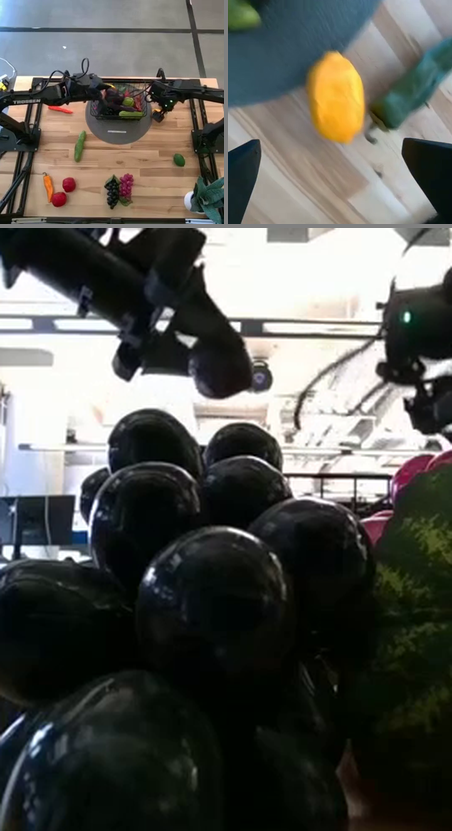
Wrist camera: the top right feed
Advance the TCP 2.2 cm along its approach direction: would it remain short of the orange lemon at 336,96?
yes
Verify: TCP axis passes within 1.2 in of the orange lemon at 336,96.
yes
